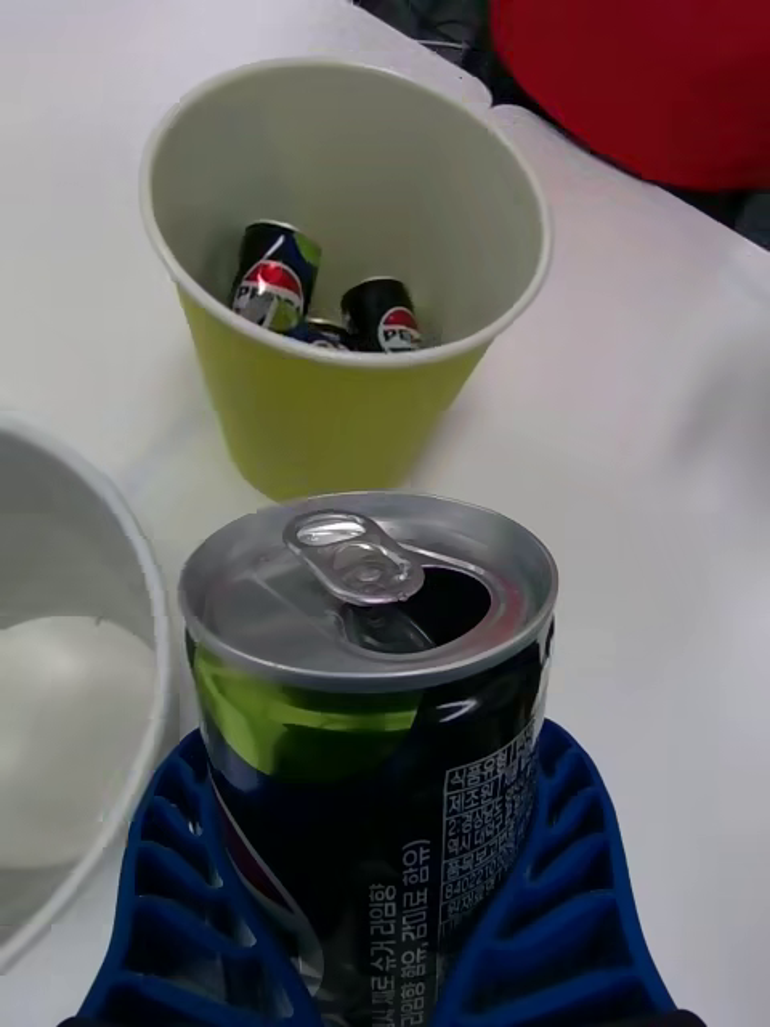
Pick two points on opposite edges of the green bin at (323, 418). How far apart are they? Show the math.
True size: about 22.7 cm
Opposite edges: (290, 61), (427, 439)
Apparent size = sqrt((427 - 290)^2 + (439 - 61)^2) = 402 px
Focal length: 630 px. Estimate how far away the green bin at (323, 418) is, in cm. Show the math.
Distance = focal length * true size / apparent size = 630 * 22.7 / 402 = 35.6 cm
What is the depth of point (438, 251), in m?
0.419
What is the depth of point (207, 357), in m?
0.339
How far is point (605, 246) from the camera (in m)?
0.646
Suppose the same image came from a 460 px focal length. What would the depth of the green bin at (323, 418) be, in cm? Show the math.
Distance = focal length * true size / apparent size = 460 * 22.7 / 402 = 26.0 cm
